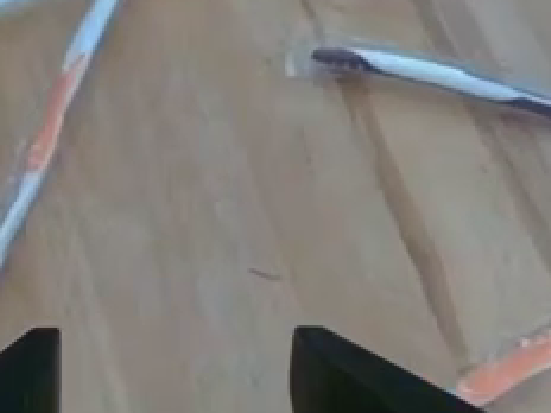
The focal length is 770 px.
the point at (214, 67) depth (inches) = 13
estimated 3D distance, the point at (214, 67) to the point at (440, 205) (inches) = 4
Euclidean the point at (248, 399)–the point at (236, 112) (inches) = 5
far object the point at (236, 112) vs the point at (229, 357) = point at (236, 112)
